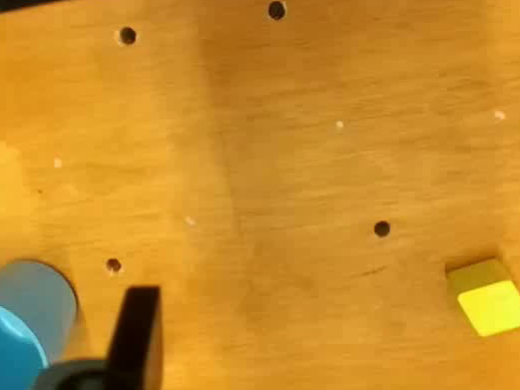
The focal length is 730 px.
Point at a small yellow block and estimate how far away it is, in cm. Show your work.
Position in the image: (491, 302)
Edges: (470, 265), (506, 330)
Span in pixels = sqrt((506 - 470)**2 + (330 - 265)**2) = 74 px
Physical span ~ 3.9 cm
Distance from the camera = focal length * physical span / span in pixels = 730 * 3.9 / 74 = 38.5 cm
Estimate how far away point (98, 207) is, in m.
0.43
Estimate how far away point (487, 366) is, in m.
0.43
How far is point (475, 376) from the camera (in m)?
0.44
